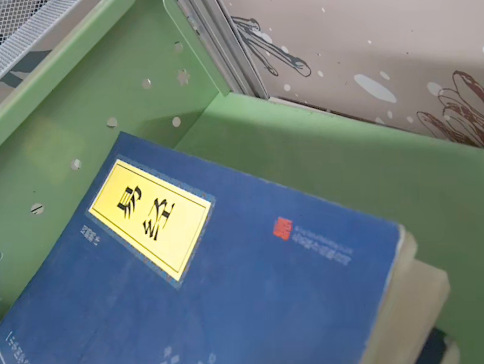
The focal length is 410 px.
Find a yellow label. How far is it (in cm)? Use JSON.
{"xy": [157, 214], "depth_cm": 17.7}
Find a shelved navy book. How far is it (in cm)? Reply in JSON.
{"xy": [229, 308], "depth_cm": 13.1}
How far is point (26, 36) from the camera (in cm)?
46.9
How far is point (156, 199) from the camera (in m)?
0.183
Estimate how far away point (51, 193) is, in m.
0.223
